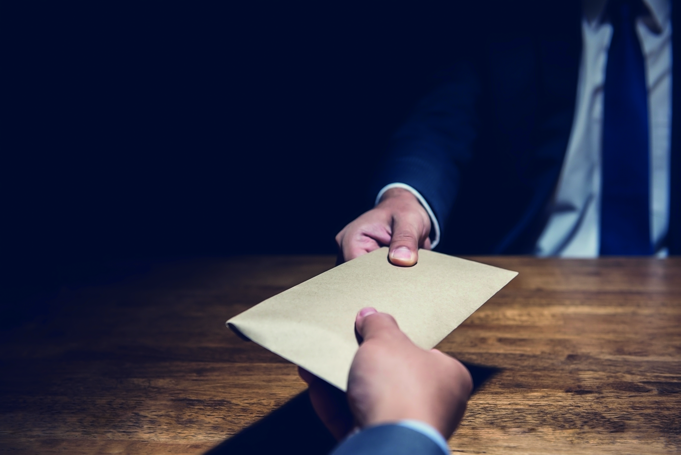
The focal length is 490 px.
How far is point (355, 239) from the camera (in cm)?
59.9
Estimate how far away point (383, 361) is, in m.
0.33
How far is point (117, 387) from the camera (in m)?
0.53
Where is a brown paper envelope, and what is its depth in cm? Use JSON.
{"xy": [359, 286], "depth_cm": 42.7}
